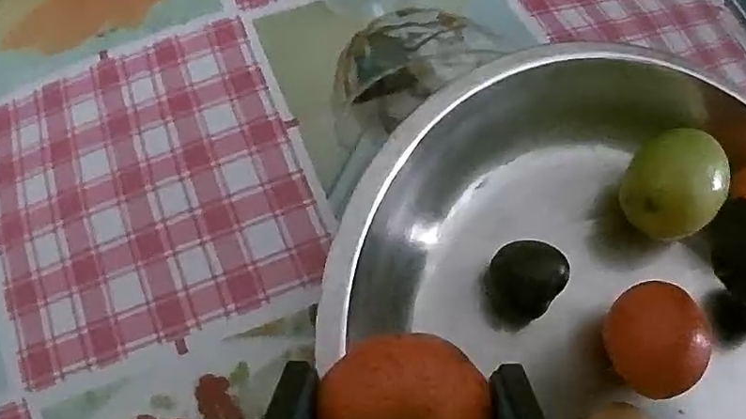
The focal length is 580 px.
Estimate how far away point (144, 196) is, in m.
0.199
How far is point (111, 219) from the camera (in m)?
0.194
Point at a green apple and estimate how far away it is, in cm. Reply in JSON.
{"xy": [676, 180], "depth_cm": 19.1}
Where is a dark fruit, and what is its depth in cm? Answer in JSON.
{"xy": [525, 274], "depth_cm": 18.6}
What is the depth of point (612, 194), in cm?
22.3
